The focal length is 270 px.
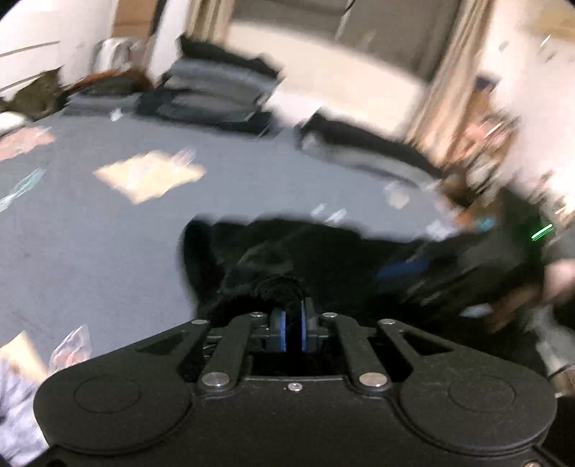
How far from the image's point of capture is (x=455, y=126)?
5.267 feet

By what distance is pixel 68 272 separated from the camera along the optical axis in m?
0.288

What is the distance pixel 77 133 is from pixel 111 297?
77.0 centimetres

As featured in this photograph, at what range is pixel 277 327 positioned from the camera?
0.112m

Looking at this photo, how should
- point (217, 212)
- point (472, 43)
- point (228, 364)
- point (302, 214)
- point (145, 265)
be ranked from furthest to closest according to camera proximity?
point (472, 43), point (302, 214), point (217, 212), point (145, 265), point (228, 364)

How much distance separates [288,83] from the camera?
5.433 ft

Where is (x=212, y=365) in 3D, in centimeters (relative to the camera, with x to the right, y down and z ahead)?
(-2.3, 3.6, 6.7)

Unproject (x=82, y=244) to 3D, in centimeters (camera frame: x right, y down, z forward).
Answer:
(-34.3, 1.2, 34.0)

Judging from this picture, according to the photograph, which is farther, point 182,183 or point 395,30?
point 395,30

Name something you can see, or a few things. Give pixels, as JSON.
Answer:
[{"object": "black garment", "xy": [273, 252]}]

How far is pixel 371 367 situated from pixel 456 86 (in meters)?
2.114

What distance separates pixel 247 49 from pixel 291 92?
0.454 meters

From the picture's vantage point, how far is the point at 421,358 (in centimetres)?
6.6

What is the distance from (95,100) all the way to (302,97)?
4.399 feet

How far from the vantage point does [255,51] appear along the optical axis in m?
1.527

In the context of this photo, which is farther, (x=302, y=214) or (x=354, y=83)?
(x=354, y=83)

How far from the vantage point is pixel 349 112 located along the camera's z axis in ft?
5.765

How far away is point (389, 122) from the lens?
1790mm
